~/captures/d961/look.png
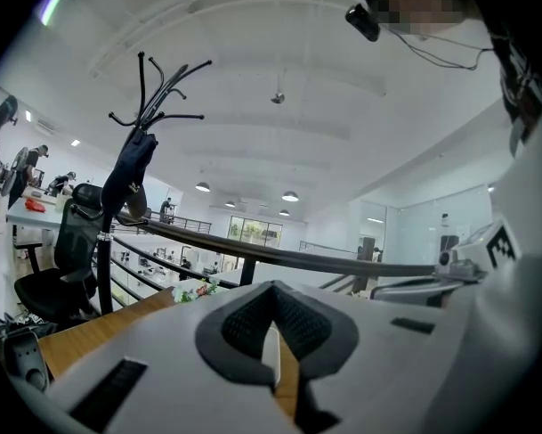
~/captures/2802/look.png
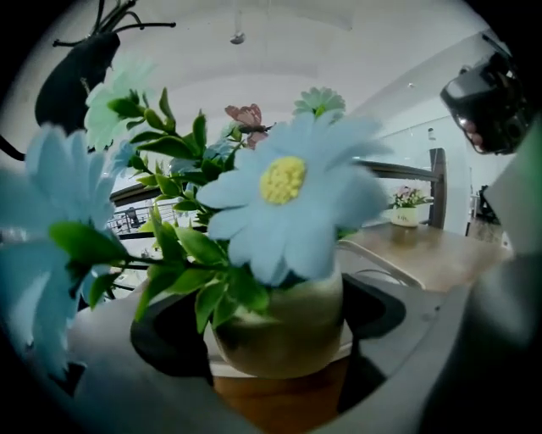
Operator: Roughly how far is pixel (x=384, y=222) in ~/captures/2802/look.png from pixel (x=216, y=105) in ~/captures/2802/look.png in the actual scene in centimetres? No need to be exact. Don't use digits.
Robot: four hundred twenty-seven centimetres
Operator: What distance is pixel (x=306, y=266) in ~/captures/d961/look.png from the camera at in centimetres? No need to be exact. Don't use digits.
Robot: sixty-two centimetres
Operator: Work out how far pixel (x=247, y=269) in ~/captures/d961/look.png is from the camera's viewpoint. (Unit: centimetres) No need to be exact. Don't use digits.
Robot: sixty-three centimetres
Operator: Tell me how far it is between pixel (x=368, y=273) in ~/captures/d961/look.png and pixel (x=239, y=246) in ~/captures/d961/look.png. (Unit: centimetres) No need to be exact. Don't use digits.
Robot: seventy centimetres
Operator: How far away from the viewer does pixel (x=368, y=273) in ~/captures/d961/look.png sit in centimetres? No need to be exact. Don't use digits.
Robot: sixty centimetres
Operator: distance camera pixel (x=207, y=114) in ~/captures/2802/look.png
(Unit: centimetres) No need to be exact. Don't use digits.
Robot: two hundred eighty-five centimetres
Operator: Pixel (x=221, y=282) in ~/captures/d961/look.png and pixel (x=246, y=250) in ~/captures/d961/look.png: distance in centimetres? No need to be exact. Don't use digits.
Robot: twenty-two centimetres
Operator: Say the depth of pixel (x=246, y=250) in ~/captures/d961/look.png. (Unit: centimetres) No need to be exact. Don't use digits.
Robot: sixty-three centimetres
